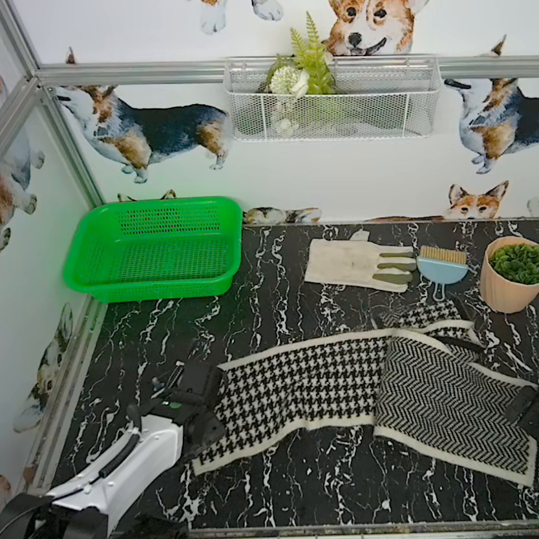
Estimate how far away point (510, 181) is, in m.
1.20
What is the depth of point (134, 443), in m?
0.55
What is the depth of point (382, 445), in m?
0.89
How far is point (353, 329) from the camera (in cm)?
104.3
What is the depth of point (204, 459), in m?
0.86
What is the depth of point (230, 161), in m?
1.14
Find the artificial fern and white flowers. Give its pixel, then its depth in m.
(304, 75), 0.832 m
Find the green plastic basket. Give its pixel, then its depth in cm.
(117, 250), 118.5 cm
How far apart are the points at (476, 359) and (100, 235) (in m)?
0.89
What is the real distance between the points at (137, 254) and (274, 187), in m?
0.38
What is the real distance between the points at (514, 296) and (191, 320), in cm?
69.4
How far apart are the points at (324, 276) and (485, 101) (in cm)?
52.2
